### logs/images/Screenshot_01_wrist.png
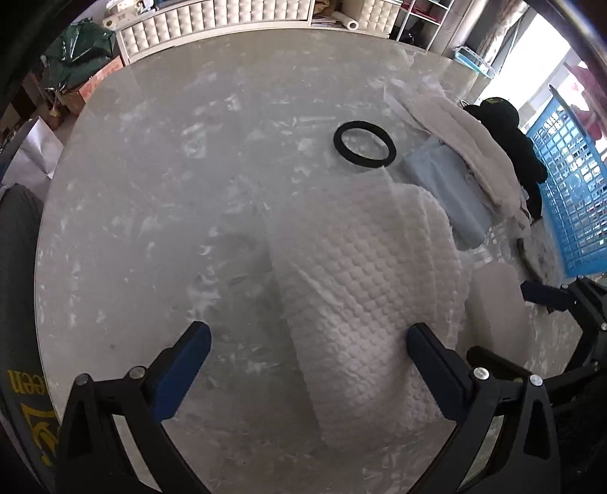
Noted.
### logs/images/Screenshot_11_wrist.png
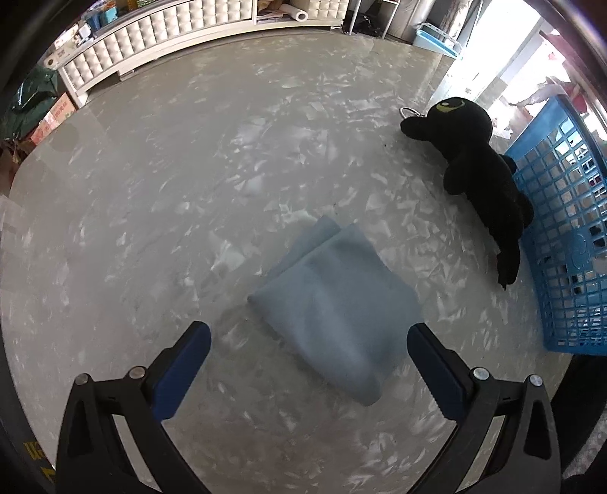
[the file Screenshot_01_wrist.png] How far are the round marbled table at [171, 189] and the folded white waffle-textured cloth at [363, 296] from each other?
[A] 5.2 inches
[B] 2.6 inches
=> A
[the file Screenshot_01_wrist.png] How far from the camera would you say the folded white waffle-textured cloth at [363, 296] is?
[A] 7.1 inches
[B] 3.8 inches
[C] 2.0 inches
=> B
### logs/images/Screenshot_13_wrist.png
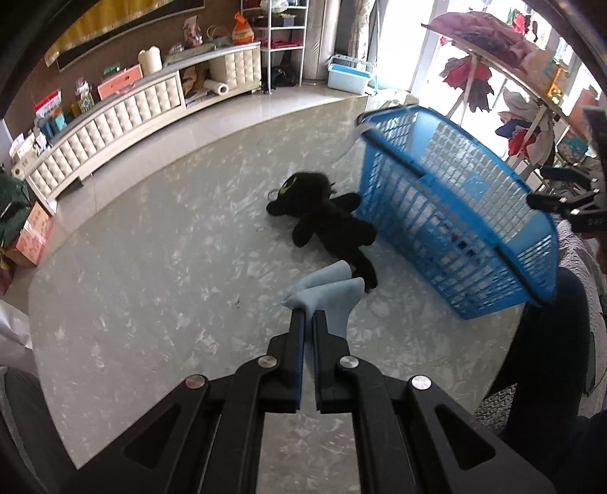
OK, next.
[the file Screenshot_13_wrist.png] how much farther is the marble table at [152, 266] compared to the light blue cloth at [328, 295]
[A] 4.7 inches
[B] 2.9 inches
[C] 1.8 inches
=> A
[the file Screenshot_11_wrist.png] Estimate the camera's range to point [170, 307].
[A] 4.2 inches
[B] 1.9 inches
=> A
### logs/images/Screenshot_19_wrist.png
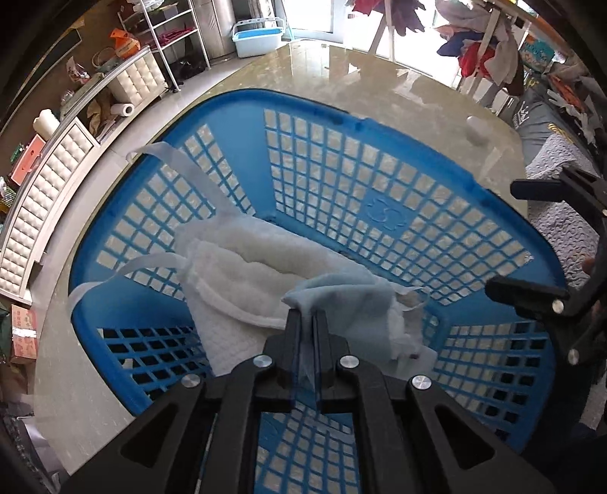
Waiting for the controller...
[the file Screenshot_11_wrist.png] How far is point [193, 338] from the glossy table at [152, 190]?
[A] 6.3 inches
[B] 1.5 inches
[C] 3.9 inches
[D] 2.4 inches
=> C
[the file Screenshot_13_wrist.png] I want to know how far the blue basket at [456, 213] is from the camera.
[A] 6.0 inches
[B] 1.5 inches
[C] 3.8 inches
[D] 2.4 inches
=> A
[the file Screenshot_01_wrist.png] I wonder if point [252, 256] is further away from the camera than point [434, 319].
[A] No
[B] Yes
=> B
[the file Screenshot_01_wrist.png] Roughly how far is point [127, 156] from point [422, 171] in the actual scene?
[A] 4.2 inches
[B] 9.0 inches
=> B
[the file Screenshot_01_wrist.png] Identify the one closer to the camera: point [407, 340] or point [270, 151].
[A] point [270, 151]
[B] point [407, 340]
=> B
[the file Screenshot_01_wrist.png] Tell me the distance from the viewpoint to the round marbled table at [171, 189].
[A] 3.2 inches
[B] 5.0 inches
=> B
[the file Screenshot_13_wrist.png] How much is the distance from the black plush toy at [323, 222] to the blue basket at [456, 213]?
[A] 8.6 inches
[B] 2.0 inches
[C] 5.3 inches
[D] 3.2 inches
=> C
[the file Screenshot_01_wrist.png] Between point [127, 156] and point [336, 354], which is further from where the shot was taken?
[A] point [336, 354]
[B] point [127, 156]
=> B
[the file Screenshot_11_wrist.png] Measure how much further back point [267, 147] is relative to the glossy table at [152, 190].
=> 0.8 inches.
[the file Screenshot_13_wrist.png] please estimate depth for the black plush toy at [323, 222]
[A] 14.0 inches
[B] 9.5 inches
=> B
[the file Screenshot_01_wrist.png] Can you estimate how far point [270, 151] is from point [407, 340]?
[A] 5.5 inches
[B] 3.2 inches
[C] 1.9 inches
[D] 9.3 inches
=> A
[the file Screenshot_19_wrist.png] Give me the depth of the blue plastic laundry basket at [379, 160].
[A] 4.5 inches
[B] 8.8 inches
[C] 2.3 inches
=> A
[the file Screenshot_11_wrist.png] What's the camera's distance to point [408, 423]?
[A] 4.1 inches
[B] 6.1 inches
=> A
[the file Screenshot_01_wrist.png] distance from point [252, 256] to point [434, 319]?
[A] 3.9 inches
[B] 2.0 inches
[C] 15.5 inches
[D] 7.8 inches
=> A
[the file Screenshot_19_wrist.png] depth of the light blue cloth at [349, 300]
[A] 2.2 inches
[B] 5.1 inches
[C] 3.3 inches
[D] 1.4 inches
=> B
